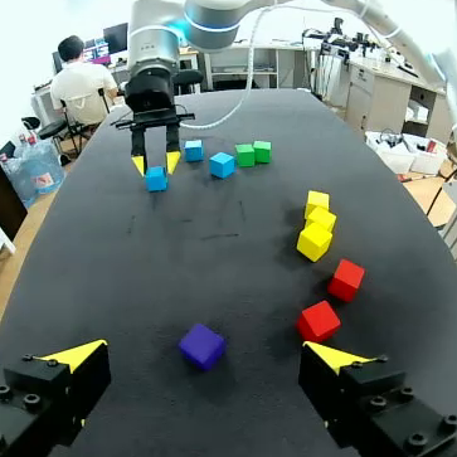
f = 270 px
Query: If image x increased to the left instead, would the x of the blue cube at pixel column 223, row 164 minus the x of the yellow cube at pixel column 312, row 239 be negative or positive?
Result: Positive.
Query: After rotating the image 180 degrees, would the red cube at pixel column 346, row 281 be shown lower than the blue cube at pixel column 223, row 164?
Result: No.
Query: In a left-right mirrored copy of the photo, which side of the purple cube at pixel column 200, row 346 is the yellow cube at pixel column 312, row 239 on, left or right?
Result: Left.
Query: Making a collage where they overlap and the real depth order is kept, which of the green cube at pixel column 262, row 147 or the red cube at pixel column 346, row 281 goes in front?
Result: The red cube.
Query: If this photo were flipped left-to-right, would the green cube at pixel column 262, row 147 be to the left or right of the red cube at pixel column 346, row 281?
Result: Right.
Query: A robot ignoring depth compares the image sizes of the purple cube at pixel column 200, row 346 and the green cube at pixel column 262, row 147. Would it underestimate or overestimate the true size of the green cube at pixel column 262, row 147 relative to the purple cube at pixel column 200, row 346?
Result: Underestimate.
